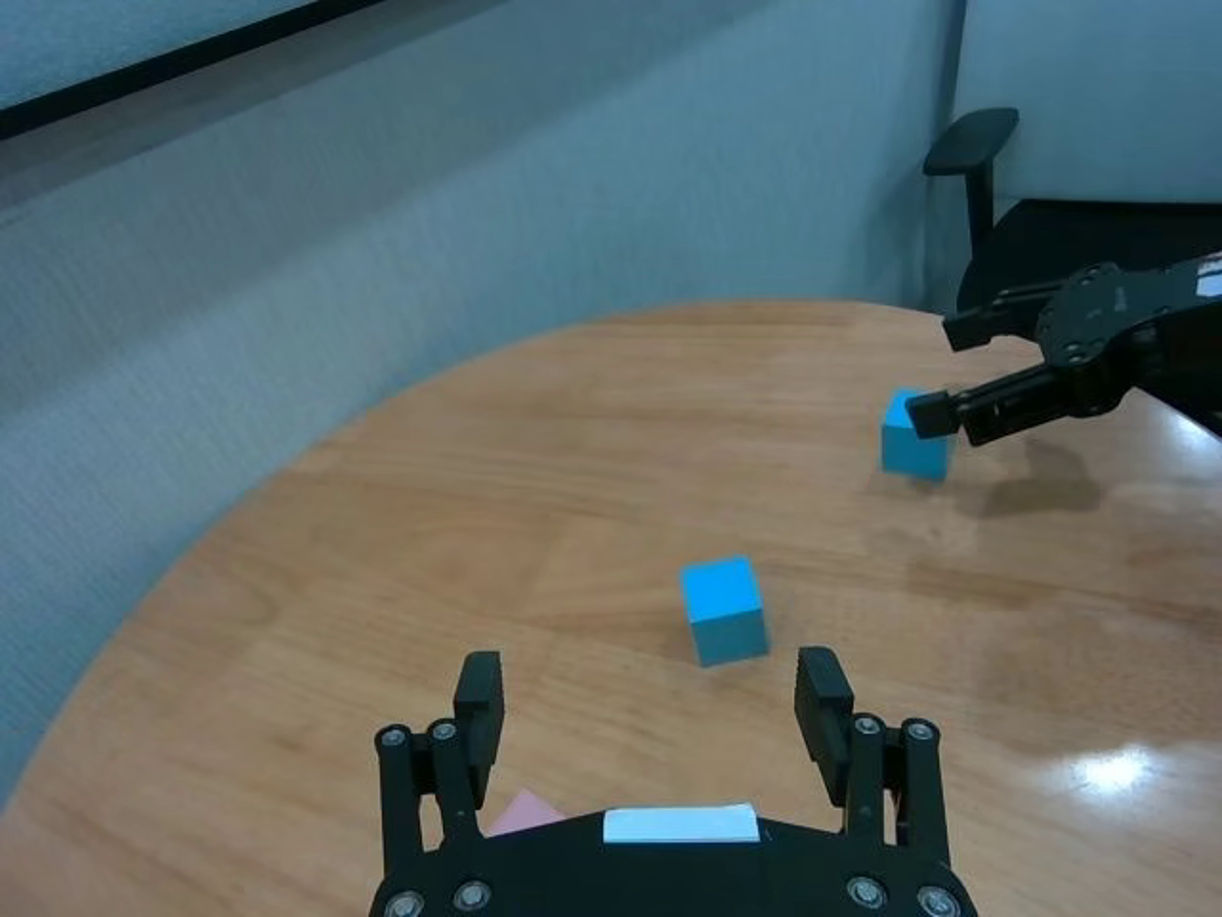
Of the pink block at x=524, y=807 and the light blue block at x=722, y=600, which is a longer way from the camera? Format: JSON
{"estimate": "light blue block"}

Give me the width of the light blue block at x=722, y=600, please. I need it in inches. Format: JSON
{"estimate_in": 1.2}

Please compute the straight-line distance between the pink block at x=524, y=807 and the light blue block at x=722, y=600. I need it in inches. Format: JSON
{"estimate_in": 4.3}

